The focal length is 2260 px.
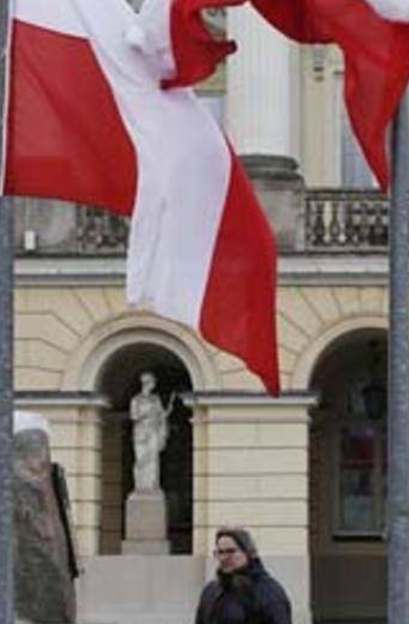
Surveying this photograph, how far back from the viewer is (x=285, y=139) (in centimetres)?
3730

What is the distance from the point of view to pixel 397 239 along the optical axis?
17.3 metres

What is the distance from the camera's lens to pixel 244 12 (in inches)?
1469

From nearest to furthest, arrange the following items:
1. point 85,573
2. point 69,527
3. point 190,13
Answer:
point 190,13 < point 69,527 < point 85,573

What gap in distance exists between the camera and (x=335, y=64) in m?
41.1

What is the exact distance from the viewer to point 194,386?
119 ft

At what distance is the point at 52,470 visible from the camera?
25197 millimetres

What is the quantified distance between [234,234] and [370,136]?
121 centimetres

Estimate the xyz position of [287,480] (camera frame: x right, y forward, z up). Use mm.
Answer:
(1307, 35701, -2671)

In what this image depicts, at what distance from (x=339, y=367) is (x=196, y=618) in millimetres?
26376

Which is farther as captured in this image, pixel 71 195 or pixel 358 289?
pixel 358 289

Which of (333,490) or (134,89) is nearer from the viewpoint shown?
(134,89)

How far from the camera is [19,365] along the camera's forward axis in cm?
3635

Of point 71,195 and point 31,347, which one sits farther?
point 31,347

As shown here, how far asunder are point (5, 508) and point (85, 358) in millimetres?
18932

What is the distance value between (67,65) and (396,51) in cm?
241

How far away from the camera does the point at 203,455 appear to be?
3589 cm

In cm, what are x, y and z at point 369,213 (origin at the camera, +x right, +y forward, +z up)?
(267, 3660, 160)

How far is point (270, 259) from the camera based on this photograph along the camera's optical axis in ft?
53.9

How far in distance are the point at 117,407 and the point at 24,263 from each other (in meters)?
3.89

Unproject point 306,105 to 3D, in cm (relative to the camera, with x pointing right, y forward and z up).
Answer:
(184, 4099, 375)

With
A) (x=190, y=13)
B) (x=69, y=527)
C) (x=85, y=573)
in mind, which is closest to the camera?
(x=190, y=13)

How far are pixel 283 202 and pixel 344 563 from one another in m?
7.56
